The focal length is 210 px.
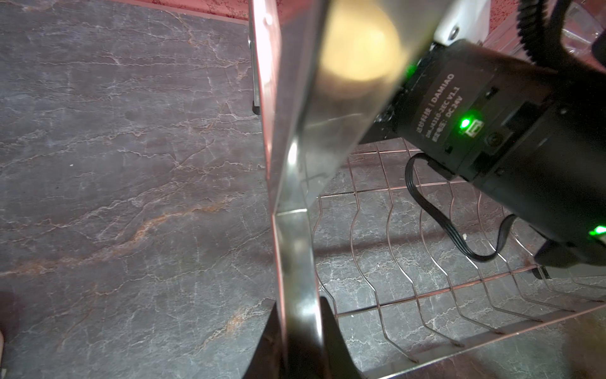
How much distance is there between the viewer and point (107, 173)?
8.05 inches

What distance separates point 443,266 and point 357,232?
106mm

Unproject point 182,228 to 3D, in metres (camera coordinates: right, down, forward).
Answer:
(-0.112, 0.035, 0.202)

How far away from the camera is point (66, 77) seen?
0.227 metres

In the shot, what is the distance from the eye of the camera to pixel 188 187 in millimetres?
215

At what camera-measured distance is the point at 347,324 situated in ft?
0.665

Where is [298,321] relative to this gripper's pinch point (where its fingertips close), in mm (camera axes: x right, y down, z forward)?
(0, -11, -26)

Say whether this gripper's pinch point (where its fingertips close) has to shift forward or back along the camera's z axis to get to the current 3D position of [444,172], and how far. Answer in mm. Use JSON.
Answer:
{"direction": "forward", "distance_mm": 33}

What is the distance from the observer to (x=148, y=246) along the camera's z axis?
192 mm

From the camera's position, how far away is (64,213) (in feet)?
0.613

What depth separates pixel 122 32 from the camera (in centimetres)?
26.0

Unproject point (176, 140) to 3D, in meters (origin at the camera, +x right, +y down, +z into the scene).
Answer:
(-0.133, -0.048, 0.229)

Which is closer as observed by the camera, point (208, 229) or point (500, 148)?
point (500, 148)

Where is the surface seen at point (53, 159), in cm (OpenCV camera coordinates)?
(-23.1, -2.5, 19.9)

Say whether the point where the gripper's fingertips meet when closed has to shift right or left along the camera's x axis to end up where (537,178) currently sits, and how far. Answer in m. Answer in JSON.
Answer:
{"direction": "right", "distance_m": 0.101}

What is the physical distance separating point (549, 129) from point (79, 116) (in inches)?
13.93

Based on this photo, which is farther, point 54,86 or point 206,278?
point 54,86

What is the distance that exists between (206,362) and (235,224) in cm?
10.7

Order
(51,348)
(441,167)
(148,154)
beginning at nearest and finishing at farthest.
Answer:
(441,167), (51,348), (148,154)

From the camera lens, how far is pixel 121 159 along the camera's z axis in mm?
211

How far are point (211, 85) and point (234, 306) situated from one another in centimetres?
23.2

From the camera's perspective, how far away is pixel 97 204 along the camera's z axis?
194 mm

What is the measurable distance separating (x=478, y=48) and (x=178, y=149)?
25.2 centimetres

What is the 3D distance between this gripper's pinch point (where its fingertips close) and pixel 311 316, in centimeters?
2.9

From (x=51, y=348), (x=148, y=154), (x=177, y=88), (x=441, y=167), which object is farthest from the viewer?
(x=177, y=88)

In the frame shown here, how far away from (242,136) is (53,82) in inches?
7.82

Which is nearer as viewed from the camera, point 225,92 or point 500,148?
point 500,148
